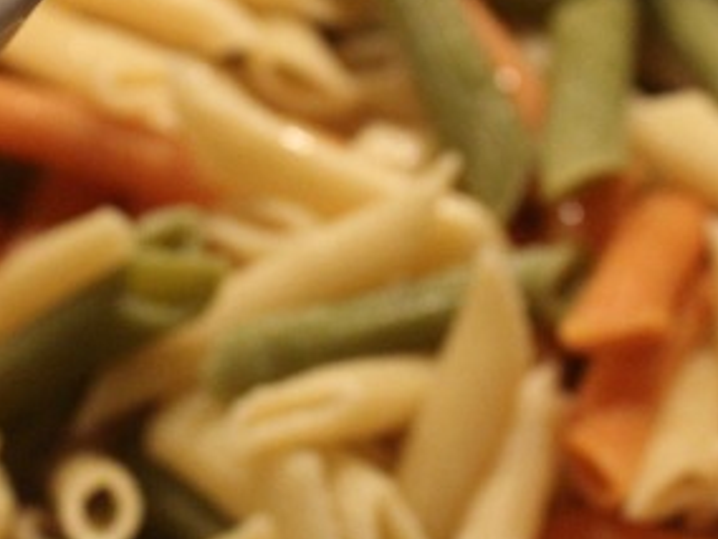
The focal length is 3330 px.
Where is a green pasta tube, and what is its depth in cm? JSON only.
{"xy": [365, 322], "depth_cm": 41.3}
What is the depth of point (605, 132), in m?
0.435
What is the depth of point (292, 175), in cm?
43.1
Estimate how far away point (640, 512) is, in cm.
40.2
